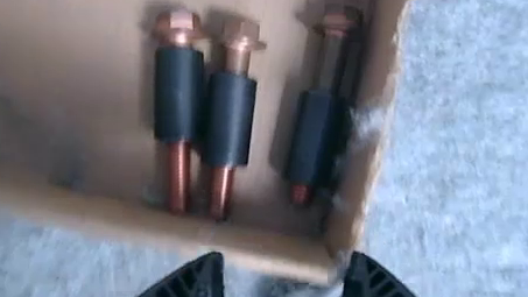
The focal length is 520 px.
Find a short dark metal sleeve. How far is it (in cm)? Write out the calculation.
Position in the image: (178, 65)
Endpoints: (178, 47), (178, 140)
Apparent span = 140 − 47 = 93 px
Real span ≈ 3.4 cm
Depth = focal length × real span / apparent span = 520 × 3.4 / 93 = 19.0 cm
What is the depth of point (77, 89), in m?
0.205
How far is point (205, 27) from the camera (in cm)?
20.5
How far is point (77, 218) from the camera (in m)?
0.160
